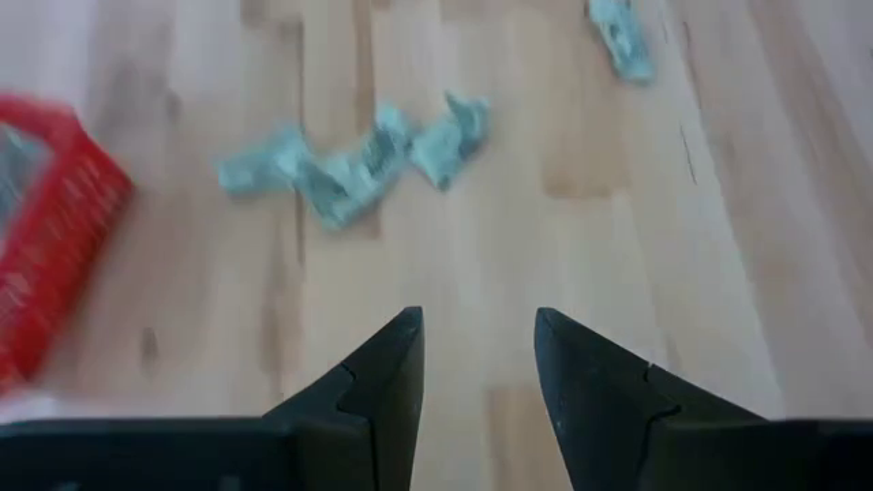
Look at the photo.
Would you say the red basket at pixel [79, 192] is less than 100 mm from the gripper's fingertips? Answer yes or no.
no
